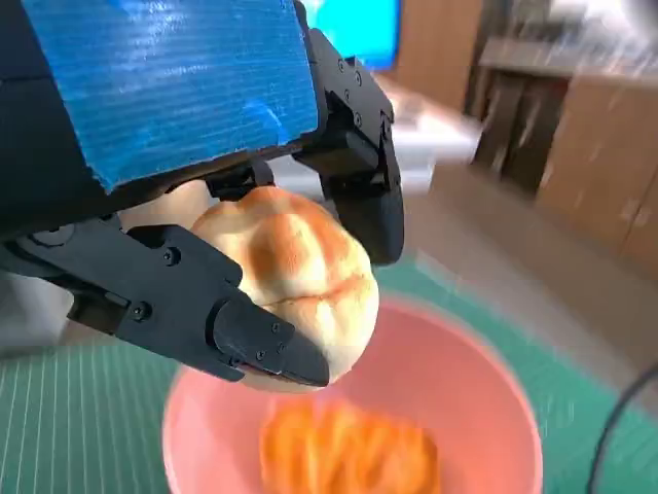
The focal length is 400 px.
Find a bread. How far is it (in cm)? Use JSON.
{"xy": [334, 448], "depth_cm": 22.1}
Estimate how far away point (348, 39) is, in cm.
111.9
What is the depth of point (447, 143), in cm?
86.7
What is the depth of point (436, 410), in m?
0.256
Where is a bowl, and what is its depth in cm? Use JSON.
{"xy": [426, 371], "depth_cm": 26.8}
